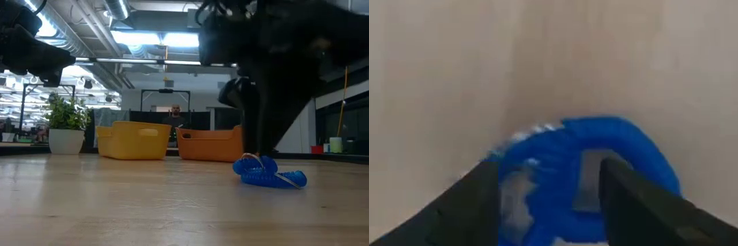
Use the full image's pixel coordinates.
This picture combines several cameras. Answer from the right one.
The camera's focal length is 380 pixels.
**Question:** my fingertips and the blue spring keychain near 573,179: how far apart, in centimetres? Just the number.
**Answer:** 2.3

